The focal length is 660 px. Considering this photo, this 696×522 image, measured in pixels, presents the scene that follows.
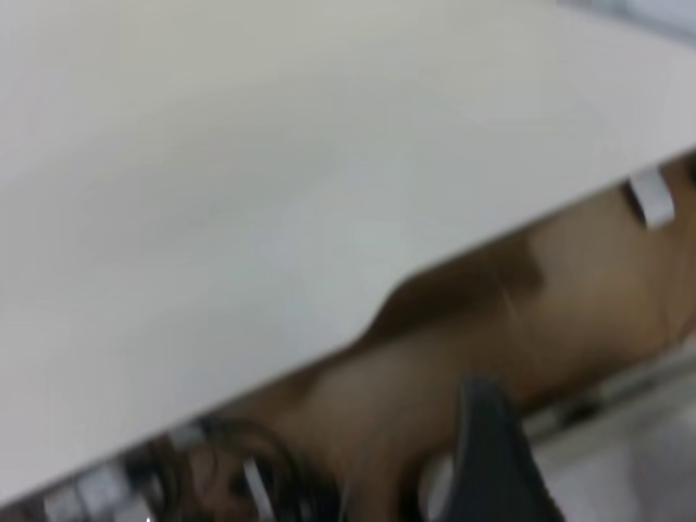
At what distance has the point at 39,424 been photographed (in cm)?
42.6

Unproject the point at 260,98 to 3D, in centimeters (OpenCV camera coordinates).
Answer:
(-6.7, -12.0, 47.0)

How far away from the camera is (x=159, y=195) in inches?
17.90

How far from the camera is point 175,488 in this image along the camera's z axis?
1.365 metres

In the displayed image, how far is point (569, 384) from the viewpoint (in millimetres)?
1459

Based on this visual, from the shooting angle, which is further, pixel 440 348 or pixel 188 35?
pixel 440 348

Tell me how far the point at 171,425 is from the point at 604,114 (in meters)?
0.370

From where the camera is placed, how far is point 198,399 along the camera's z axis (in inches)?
17.08

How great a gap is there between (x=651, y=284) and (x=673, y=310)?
0.244ft

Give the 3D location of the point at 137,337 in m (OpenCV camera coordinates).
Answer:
(-0.143, 0.045, 0.439)

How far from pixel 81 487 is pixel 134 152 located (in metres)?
1.068

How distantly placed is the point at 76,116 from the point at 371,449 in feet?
3.570

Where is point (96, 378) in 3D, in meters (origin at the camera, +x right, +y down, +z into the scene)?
(-0.167, 0.071, 0.433)

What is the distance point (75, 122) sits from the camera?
1.502ft

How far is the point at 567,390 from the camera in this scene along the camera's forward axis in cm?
145.4

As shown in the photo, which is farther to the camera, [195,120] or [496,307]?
[496,307]

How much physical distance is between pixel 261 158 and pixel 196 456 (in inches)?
41.72

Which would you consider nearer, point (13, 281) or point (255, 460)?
point (13, 281)

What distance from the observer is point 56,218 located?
17.62 inches

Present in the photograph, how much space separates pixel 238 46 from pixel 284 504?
110.9cm

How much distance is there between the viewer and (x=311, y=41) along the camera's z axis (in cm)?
47.8
